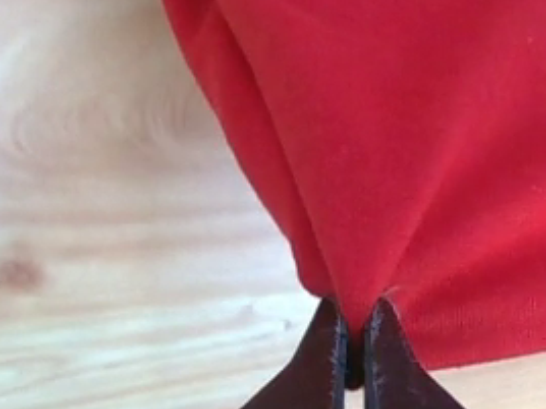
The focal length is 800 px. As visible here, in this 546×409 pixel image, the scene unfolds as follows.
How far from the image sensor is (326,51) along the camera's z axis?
20.6 centimetres

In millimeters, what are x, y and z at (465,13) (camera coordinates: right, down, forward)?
(57, -56, 229)

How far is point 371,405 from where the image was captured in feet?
0.311

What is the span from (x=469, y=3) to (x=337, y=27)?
4.5 centimetres

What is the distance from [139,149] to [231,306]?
6.9cm

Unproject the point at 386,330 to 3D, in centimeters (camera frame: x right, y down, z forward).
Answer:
(1.8, 2.0, 12.3)

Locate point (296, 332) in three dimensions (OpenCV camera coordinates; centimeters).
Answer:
(1.0, 5.1, 31.4)

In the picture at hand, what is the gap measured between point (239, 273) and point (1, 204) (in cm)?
8.6

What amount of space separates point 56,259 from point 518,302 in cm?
17.5

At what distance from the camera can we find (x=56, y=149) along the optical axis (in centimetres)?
27.5

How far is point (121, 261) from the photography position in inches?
11.41

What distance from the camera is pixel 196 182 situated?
0.953ft

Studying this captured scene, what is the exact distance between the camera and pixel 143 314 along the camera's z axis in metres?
0.297

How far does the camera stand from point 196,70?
25.2 cm

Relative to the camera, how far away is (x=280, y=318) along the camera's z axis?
1.020 feet

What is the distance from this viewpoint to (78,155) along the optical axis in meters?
0.277

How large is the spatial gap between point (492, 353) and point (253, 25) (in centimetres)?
10.5

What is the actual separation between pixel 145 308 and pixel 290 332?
5.7 centimetres
